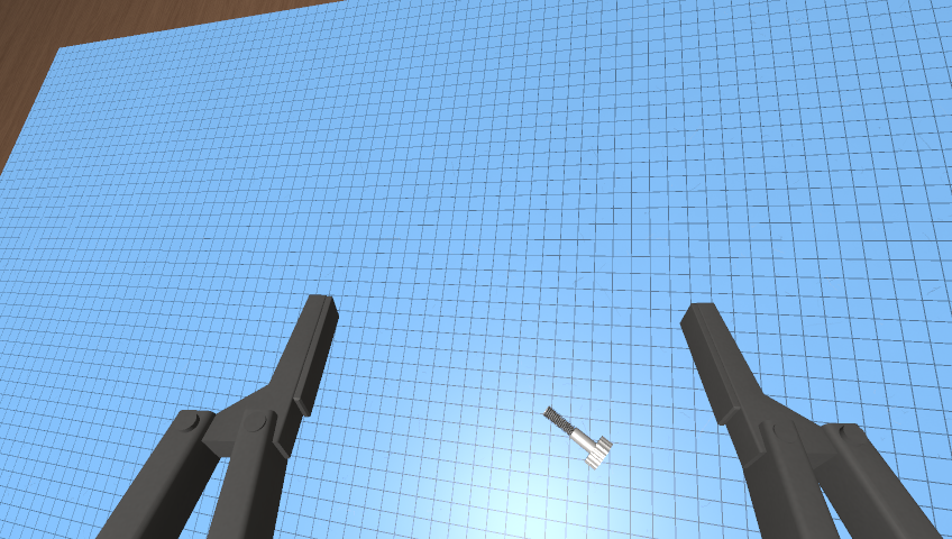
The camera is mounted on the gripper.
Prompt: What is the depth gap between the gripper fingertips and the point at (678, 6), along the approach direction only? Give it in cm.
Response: 22.6 cm

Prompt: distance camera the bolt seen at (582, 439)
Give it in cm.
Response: 20.3 cm

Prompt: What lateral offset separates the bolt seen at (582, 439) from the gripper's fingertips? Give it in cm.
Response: Right: 3.9 cm

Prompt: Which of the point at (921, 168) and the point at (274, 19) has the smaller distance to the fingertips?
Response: The point at (921, 168)

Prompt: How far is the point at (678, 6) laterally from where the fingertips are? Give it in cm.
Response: Right: 11.1 cm

